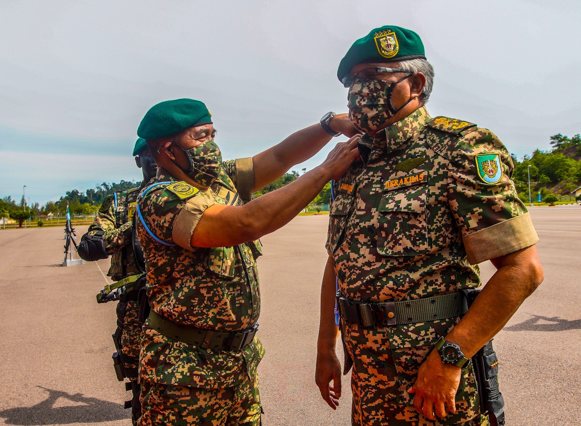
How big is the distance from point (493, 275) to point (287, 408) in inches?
108

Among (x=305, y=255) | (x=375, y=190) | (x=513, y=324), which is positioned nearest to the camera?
(x=375, y=190)

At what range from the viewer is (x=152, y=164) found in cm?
400

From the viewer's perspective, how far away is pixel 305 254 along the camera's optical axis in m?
13.2

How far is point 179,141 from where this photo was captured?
2.33m

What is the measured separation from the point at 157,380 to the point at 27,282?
36.0 feet

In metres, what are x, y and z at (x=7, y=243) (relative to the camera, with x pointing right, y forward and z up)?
(-18.56, 26.12, -2.00)

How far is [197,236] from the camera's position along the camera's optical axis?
206cm

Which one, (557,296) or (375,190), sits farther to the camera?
(557,296)

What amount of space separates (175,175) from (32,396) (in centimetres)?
345

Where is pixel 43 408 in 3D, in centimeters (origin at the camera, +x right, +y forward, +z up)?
(-247, 398, -195)

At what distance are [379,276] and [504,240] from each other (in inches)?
20.8

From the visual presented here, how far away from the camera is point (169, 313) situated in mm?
2168

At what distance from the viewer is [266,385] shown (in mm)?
4148

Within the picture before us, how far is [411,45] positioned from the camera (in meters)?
2.00

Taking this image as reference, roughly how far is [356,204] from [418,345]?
709mm

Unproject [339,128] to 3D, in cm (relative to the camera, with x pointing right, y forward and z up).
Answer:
(33, 269, 57)

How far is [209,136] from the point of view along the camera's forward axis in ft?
8.14

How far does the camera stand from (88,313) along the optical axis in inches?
293

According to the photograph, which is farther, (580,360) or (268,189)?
(268,189)

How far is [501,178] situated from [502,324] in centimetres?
59

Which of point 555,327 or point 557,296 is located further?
point 557,296

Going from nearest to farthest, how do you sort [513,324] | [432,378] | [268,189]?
[432,378] < [513,324] < [268,189]
